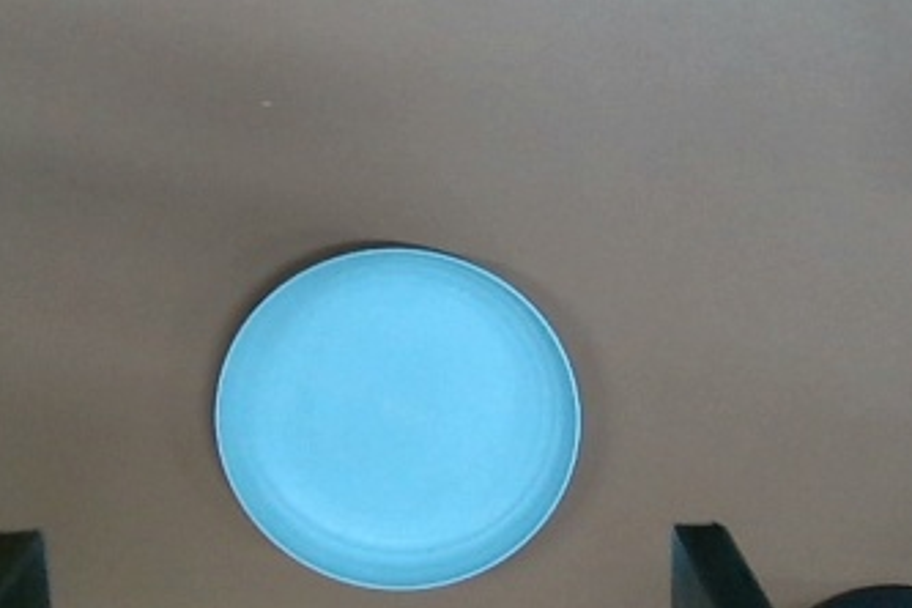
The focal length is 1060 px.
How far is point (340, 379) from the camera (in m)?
0.599
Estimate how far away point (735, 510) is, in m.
0.610
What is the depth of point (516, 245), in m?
0.586
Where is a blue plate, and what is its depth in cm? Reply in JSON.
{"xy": [403, 423], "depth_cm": 60.3}
